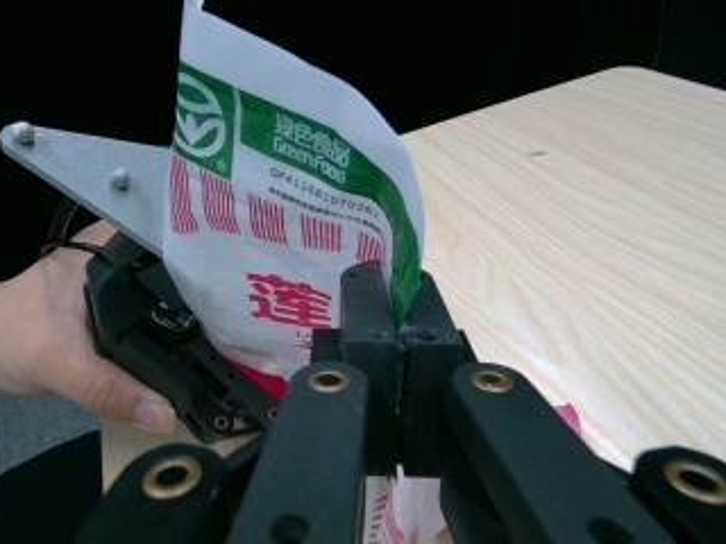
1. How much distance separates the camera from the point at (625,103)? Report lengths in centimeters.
49.7 cm.
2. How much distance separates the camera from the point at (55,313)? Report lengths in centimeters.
19.8 cm.
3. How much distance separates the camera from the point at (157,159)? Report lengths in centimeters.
15.1 cm.
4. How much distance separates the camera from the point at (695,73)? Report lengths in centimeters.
130.7 cm.
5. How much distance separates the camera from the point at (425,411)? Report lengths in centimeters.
8.1 cm.
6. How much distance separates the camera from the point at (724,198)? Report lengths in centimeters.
36.0 cm.
